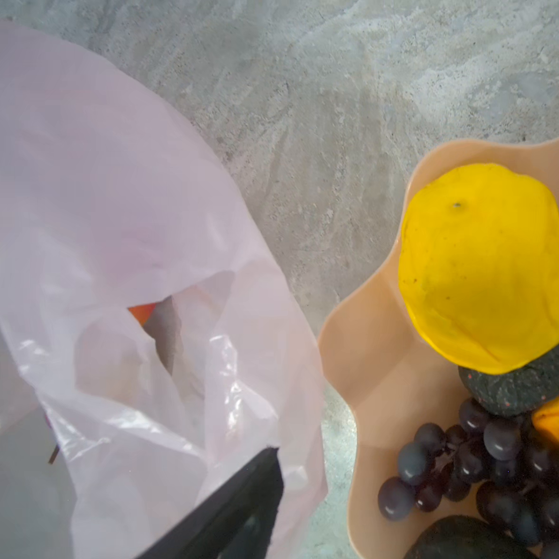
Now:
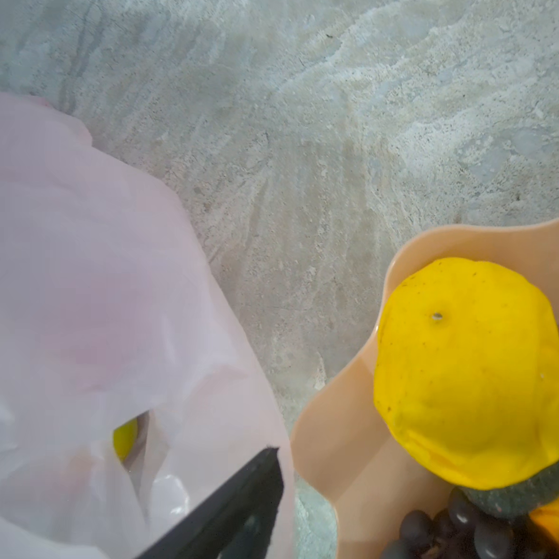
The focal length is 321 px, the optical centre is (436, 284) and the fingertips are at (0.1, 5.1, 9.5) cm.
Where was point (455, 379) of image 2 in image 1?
[474, 249]
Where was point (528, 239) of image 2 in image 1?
[536, 157]
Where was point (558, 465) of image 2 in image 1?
out of view
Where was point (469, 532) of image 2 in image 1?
[479, 435]
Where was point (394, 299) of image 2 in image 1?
[416, 199]
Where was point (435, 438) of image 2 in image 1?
[456, 303]
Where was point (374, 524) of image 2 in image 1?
[391, 434]
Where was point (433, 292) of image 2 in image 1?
[452, 188]
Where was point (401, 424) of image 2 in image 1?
[425, 294]
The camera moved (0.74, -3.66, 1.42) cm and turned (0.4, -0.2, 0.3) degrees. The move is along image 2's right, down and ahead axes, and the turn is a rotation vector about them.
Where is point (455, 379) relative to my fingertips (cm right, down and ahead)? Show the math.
In image 1: (474, 249)
Lens distortion: small
With the camera's turn undone = (474, 249) rotated by (-0.4, 0.2, -0.3) degrees = (475, 251)
Disparity in y = 251 - 379 = -128 px
Pixels from centre = 251 - 284 = -33 px
Depth = (focal length × move down - pixels from centre × move ahead) / disparity = (321 × (-3.66) - (-33) × 1.42) / (-128) = (-1174.86 - (-46.86)) / (-128) = -1128 / (-128) = 8.8 cm
Right of the camera ≈ 0.5 cm
Down from the camera ≈ 2.4 cm
From the fingertips = (right, down, depth) - fingertips = (0.5, 2.4, 8.8) - (0.1, 5.1, 9.5) = (0.4, -2.7, -0.7) cm
Between the fingers? no
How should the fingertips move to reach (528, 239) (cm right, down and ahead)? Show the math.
In image 1: (536, 157)
Lens distortion: small
With the camera's turn undone = (536, 157) rotated by (-0.4, 0.2, -0.3) degrees = (536, 159)
Disparity in y = 159 - 239 = -80 px
Pixels from centre = 159 - 284 = -125 px
Depth = (focal length × move down - pixels from centre × move ahead) / disparity = (321 × (-3.66) - (-125) × 1.42) / (-80) = (-1174.86 - (-177.5)) / (-80) = -997.36 / (-80) = 12.5 cm
Right of the camera = (x - centre x) × depth / focal length = (528 - 436) × 12.5 / 321 = 3.6 cm
Down from the camera = (y - centre y) × depth / focal length = (239 - 284) × 12.5 / 321 = -1.8 cm
From the fingertips = (right, down, depth) - fingertips = (3.6, -1.8, 12.5) - (0.1, 5.1, 9.5) = (3.5, -6.9, 3.0) cm
Between the fingers? no
